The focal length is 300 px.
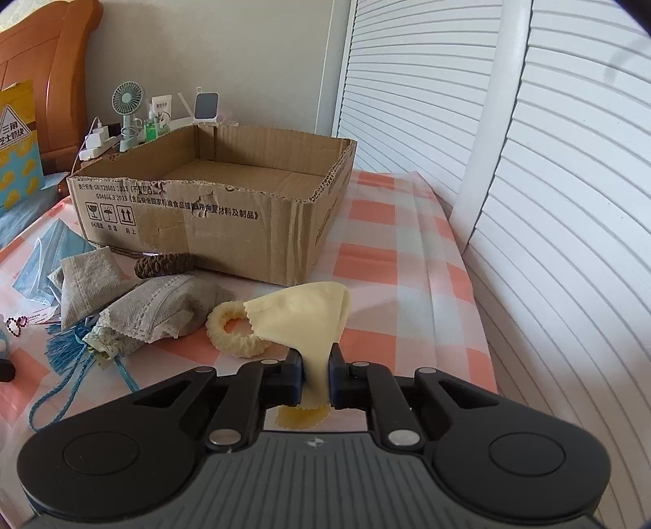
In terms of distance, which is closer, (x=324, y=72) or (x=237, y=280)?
(x=237, y=280)

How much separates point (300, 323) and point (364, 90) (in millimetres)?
816

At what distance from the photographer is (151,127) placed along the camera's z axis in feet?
2.253

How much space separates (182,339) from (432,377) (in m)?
0.162

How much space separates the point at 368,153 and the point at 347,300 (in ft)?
2.252

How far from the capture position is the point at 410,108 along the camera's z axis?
51.8 centimetres

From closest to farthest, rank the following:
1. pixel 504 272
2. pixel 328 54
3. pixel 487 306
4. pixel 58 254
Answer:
pixel 58 254 → pixel 504 272 → pixel 487 306 → pixel 328 54

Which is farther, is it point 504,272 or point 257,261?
point 504,272

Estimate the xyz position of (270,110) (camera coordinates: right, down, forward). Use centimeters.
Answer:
(-15.5, -58.5, 93.4)

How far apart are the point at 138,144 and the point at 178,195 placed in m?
0.786

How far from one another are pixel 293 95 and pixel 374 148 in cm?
43.8

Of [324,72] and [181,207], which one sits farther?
[324,72]

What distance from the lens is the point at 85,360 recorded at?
157 millimetres

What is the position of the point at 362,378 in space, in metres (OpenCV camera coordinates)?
(0.016, 0.033, 0.094)

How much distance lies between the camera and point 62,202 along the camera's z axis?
32.4 cm

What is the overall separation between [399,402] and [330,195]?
8.19 inches

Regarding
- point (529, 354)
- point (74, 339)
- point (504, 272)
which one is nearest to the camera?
point (74, 339)

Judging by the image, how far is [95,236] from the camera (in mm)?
247

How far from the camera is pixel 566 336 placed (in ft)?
0.704

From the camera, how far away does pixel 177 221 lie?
0.706ft

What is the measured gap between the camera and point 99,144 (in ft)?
2.124

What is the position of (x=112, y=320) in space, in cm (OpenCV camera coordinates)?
(-12.1, 2.5, 15.1)

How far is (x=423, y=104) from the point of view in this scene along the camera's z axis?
475 millimetres
